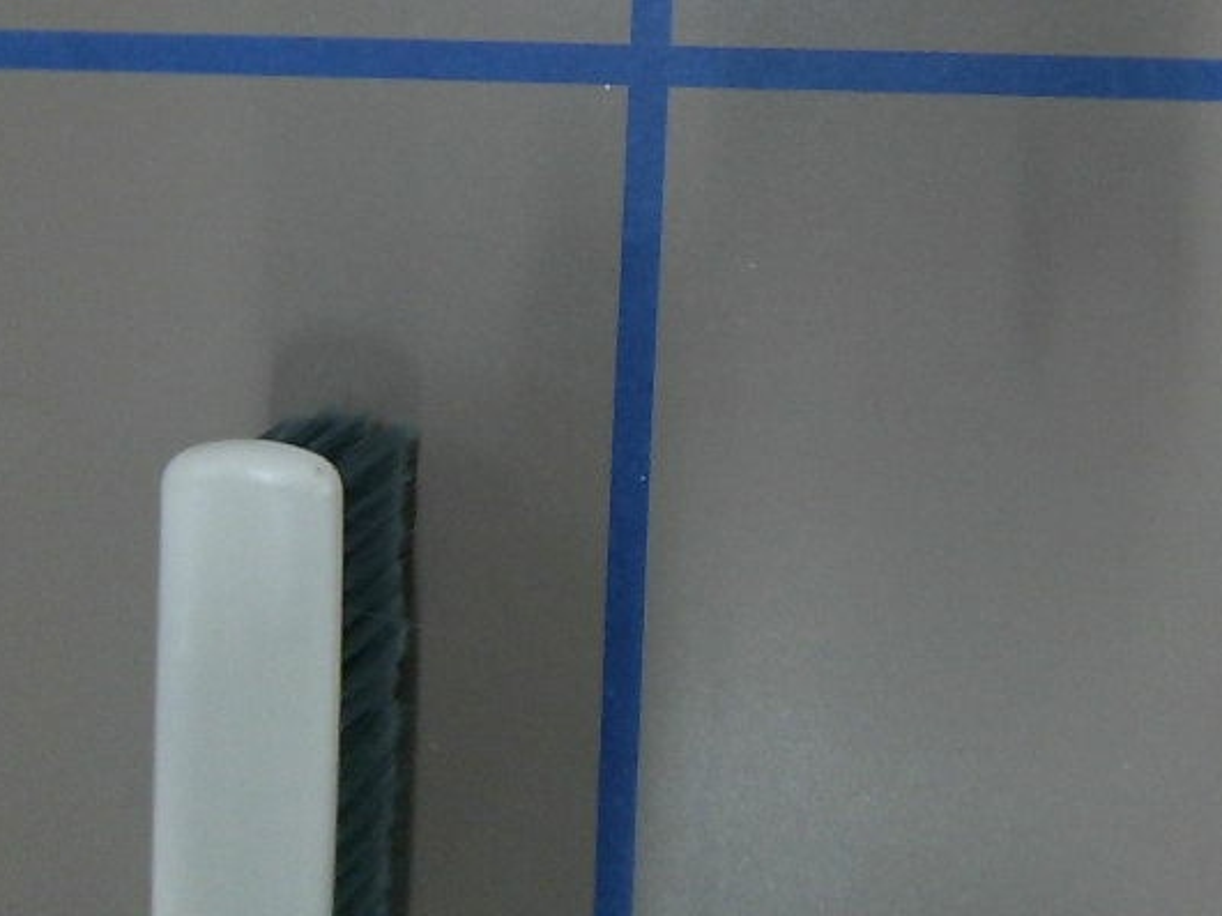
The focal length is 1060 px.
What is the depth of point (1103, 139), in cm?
25.8
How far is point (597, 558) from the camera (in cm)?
27.0
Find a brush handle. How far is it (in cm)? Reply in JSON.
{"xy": [249, 507], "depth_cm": 21.7}
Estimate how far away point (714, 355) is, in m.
0.266
